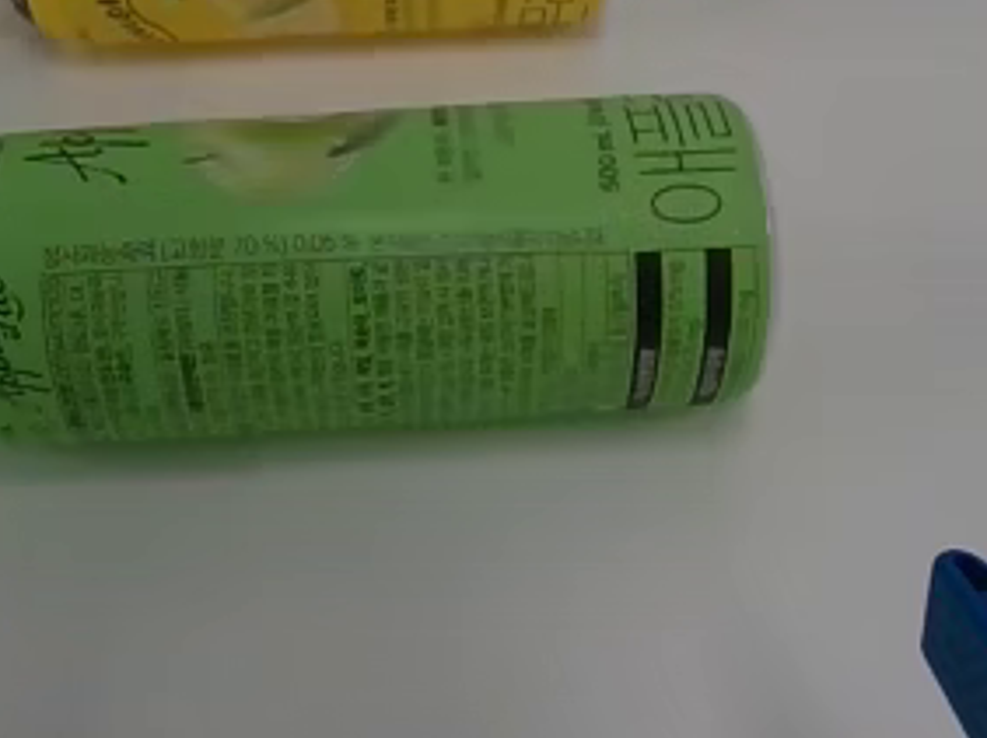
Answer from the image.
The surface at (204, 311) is 4.9cm above the table.
